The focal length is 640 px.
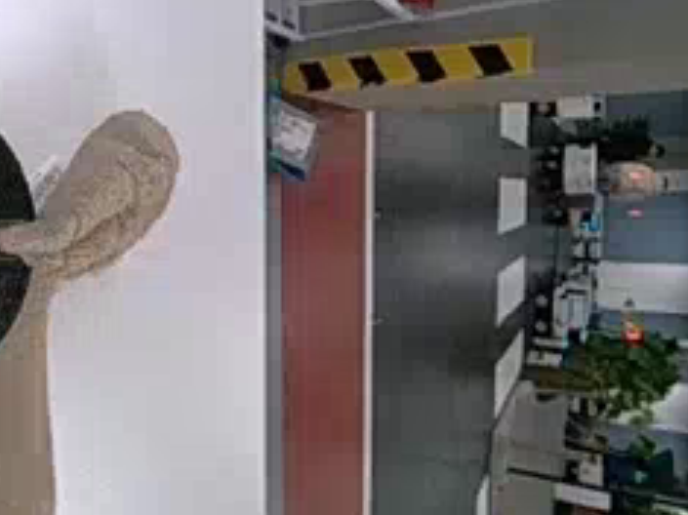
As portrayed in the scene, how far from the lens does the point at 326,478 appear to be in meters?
2.929

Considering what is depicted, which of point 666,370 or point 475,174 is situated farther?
point 666,370

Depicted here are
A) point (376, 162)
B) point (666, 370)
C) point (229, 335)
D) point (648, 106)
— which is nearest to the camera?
point (229, 335)

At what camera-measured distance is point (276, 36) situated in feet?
6.817

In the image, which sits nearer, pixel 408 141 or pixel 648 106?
pixel 408 141

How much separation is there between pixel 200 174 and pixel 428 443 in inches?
170.40

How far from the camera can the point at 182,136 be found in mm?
359

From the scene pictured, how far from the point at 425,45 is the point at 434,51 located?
0.033 metres

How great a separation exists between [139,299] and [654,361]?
9.601m

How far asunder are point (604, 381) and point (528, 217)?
2.226m

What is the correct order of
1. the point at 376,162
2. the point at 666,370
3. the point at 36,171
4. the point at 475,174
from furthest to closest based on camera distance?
the point at 666,370 → the point at 475,174 → the point at 376,162 → the point at 36,171

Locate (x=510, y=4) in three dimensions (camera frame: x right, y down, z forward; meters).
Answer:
(0.439, -0.681, 1.764)

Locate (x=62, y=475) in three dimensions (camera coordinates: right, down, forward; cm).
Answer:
(-13.5, 10.5, 29.0)

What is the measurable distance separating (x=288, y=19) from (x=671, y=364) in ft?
27.548

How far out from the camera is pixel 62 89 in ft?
0.895

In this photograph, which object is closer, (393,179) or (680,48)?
(680,48)

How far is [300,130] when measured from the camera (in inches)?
80.00

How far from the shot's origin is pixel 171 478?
0.371 m

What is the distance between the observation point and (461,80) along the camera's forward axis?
2.026 m

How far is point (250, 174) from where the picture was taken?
430 mm

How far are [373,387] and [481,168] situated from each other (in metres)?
2.862

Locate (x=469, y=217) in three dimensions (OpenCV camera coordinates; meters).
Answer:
(0.981, -0.322, 5.299)

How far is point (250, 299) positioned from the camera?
440 mm
